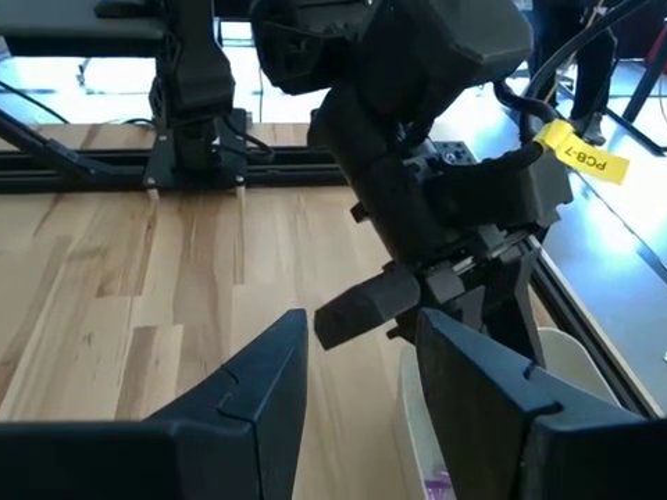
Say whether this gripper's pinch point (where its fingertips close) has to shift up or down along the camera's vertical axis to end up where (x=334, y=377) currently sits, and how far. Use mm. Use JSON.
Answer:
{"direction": "down", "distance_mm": 91}

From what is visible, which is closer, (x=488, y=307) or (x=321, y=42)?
(x=321, y=42)

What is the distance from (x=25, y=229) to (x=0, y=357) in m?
0.178

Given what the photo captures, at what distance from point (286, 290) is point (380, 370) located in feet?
0.410

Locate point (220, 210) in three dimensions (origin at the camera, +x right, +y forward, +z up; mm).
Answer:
(-139, 550, 48)

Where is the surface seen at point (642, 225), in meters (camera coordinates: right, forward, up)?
(1.457, 2.128, 0.114)

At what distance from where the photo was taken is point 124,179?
0.556m

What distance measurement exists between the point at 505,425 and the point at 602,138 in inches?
124.50

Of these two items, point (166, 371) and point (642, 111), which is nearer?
point (166, 371)

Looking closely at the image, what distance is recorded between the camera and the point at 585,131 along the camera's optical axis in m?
2.659

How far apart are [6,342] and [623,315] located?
75.50 inches

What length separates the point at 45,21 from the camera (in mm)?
835

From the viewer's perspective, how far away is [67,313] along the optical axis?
41.5 centimetres

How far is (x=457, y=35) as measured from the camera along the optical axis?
0.635ft

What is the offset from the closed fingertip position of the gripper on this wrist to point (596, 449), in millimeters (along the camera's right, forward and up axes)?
(19, -62, -2)

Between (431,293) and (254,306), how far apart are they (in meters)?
0.254

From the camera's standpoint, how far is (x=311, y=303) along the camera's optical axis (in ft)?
1.474

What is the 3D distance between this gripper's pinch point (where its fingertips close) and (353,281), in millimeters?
369

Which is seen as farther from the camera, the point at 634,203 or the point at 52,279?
the point at 634,203

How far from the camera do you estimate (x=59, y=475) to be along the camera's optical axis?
0.115ft

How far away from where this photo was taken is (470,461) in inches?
3.05

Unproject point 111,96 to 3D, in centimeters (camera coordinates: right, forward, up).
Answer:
(-123.9, 248.3, 85.7)

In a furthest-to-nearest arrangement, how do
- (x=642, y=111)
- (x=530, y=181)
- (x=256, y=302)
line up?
(x=642, y=111) → (x=256, y=302) → (x=530, y=181)

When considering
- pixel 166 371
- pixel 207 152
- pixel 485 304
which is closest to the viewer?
pixel 485 304

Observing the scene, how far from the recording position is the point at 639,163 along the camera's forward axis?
8.472 feet

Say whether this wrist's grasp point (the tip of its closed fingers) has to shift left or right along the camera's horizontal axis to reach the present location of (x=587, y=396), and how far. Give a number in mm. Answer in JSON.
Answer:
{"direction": "right", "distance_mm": 28}

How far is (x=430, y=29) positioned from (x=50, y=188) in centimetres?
52.5
